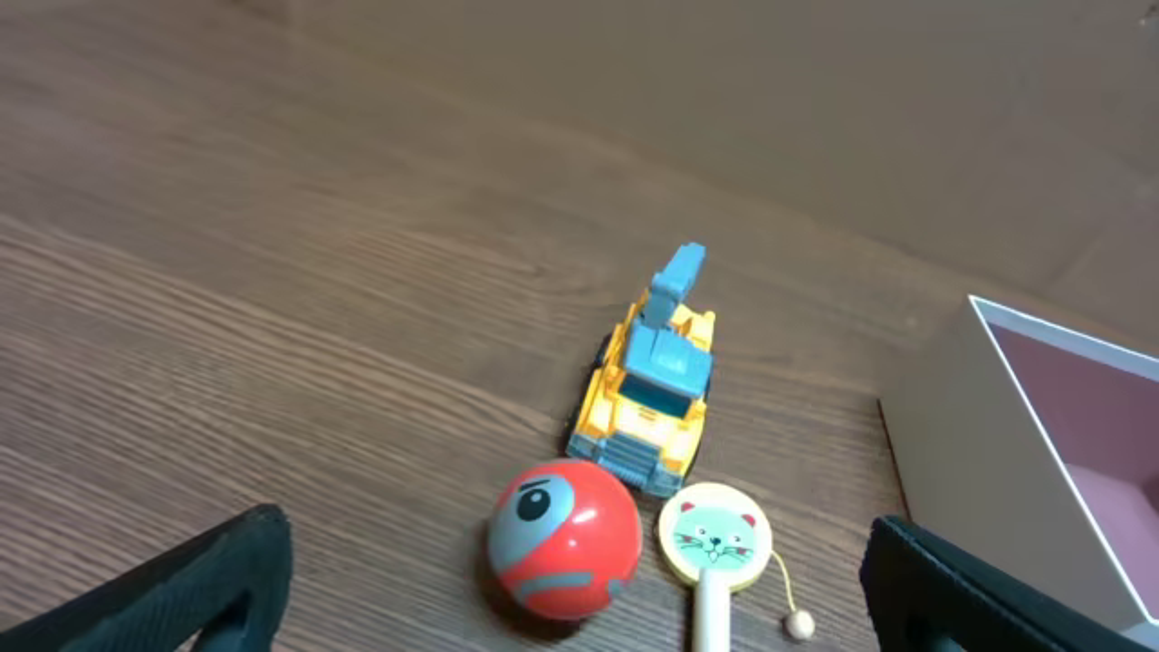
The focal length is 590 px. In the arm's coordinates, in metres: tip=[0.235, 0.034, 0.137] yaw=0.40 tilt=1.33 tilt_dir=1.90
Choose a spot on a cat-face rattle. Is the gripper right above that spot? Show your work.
Cat-face rattle: at (714, 531)
Where the gripper would land: below the image
Offset right in the image ~ 0.099 m
Offset up in the image ~ 0.091 m
Image right, in the arm's axes = (cos(yaw), sin(yaw)) = (cos(0.40), sin(0.40)) = (0.921, 0.389)
Image up, in the arm's axes = (-sin(yaw), cos(yaw)) = (-0.389, 0.921)
Move = offset right * image right + offset up * image up = 0.099 * (0.921, 0.389) + 0.091 * (-0.389, 0.921) = (0.056, 0.122) m
Goal = tip + move = (0.235, 0.034) + (0.056, 0.122) = (0.291, 0.156) m
Distance to move = sqrt(0.056**2 + 0.122**2) = 0.134 m
Lined up (within 0.02 m)? 0.134 >= 0.02, so no
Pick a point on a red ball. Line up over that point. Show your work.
Red ball: at (565, 540)
Where the gripper would land: below the image
Offset right in the image ~ 0.022 m
Offset up in the image ~ 0.056 m
Image right, in the arm's axes = (cos(yaw), sin(yaw)) = (cos(0.40), sin(0.40)) = (0.921, 0.389)
Image up, in the arm's axes = (-sin(yaw), cos(yaw)) = (-0.389, 0.921)
Move = offset right * image right + offset up * image up = 0.022 * (0.921, 0.389) + 0.056 * (-0.389, 0.921) = (-0.002, 0.060) m
Goal = tip + move = (0.235, 0.034) + (-0.002, 0.060) = (0.233, 0.094) m
Distance to move = sqrt((-0.002)**2 + 0.060**2) = 0.060 m
Lined up before moving (within 0.02 m)? 0.060 >= 0.02, so no
